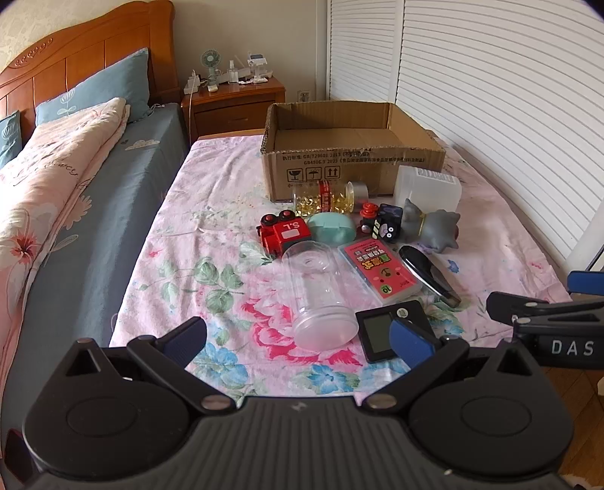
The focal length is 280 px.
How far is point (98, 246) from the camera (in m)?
0.454
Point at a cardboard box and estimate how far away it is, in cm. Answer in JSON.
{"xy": [332, 140], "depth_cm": 48.9}
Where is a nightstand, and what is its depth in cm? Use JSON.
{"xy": [236, 107], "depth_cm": 111.2}
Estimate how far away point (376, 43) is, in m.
0.830
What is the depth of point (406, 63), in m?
0.698
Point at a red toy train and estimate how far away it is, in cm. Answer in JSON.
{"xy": [284, 230], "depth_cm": 30.2}
